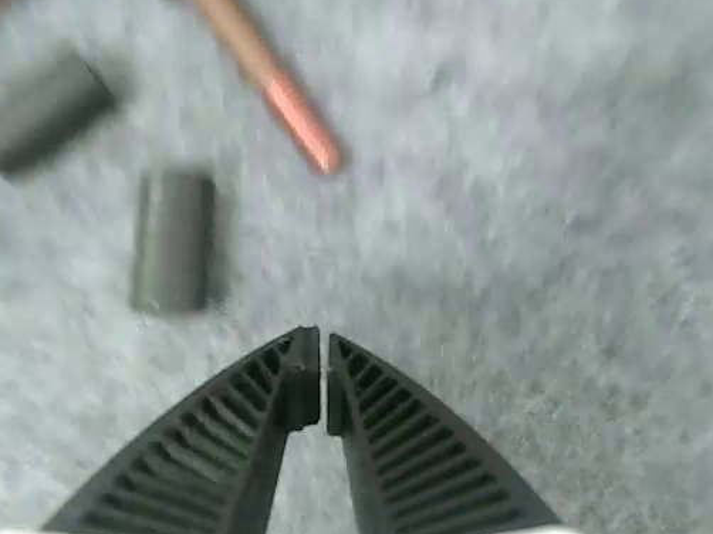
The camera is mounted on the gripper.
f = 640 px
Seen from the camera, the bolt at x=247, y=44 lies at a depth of 0.16m.
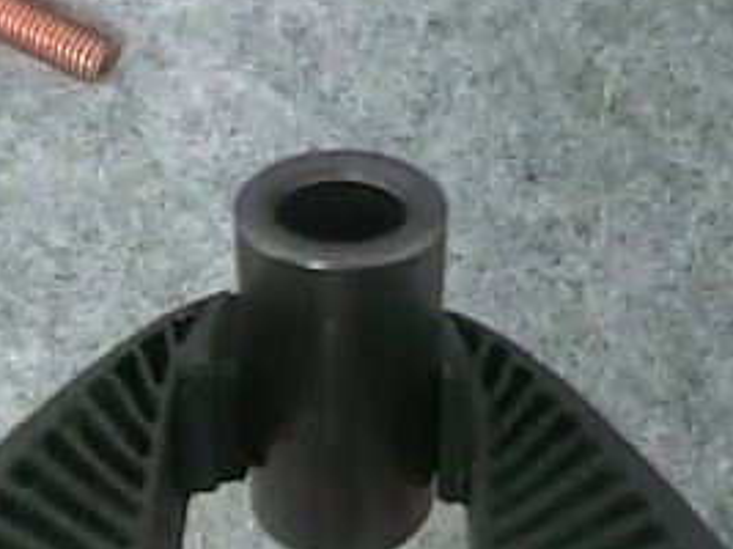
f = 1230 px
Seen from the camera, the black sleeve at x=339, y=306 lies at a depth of 0.11m.
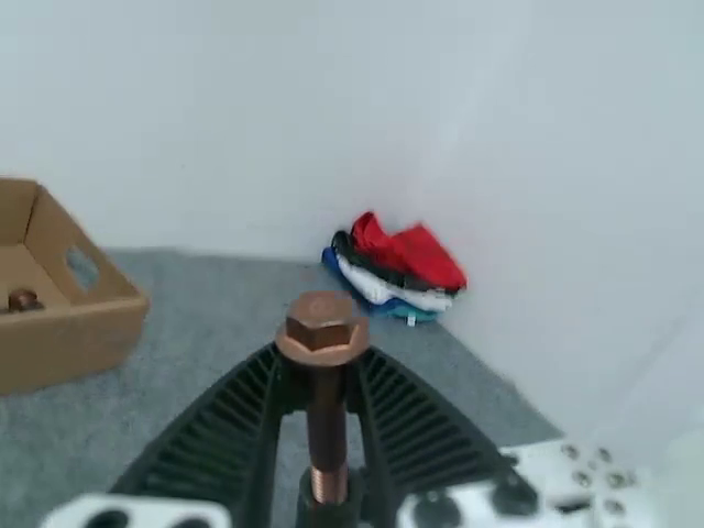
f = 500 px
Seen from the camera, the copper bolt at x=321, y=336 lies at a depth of 0.11m.
